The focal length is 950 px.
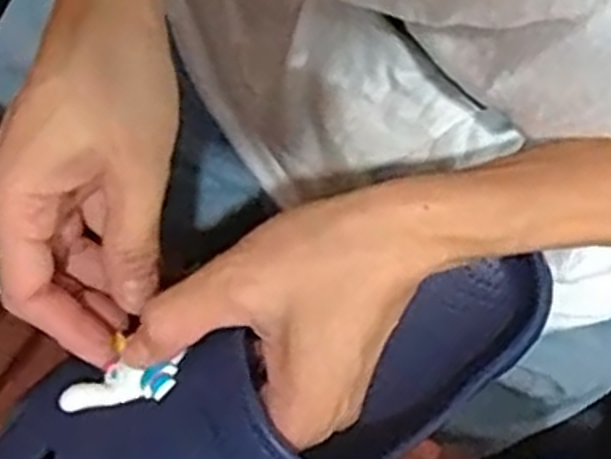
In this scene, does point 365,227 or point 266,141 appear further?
point 266,141

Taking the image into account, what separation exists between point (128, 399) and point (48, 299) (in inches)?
1.84

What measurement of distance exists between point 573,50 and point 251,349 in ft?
0.454

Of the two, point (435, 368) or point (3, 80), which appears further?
point (3, 80)

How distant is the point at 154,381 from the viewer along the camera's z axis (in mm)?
335

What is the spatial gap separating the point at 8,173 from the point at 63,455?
0.348 feet

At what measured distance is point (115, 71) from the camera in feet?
1.037

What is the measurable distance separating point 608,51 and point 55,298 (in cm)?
20.2

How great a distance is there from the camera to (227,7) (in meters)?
0.475

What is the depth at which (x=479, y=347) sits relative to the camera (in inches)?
15.76

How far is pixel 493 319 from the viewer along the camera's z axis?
40.4 centimetres

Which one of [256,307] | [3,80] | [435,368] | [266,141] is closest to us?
[256,307]

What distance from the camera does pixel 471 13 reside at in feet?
0.943

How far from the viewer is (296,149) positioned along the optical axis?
47.9 centimetres

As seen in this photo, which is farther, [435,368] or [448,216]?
[435,368]

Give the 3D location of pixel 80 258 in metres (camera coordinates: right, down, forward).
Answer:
(-0.090, 0.012, 0.374)

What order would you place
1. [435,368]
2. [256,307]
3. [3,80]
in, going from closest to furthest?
[256,307]
[435,368]
[3,80]

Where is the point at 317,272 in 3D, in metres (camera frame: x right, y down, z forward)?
(0.004, 0.015, 0.316)

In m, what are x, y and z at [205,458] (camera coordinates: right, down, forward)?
(-0.035, 0.079, 0.323)

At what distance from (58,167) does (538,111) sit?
160 millimetres

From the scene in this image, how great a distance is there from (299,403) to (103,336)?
85 millimetres

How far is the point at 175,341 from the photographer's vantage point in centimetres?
32.4

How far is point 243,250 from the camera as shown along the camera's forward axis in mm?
321
